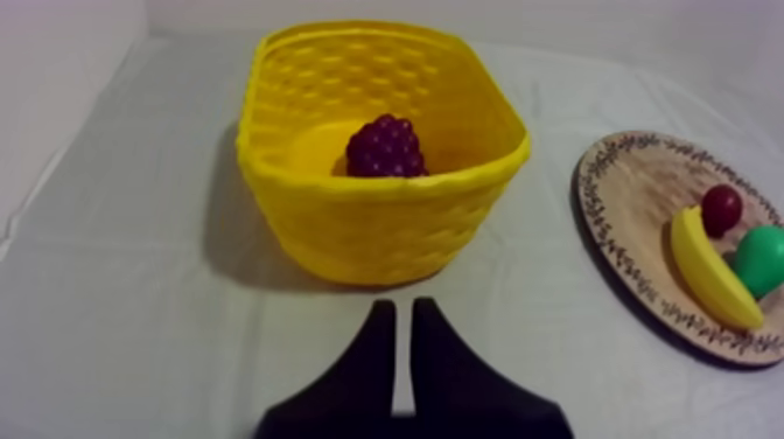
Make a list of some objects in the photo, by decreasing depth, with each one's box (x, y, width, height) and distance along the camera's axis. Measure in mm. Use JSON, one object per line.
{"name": "brown patterned plate", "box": [576, 132, 208, 233], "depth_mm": 437}
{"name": "yellow basket", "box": [237, 21, 293, 264], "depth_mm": 426}
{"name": "purple grape bunch", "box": [346, 114, 82, 63], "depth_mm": 359}
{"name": "yellow banana", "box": [671, 205, 93, 124], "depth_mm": 326}
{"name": "green pear", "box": [733, 225, 51, 74], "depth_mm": 324}

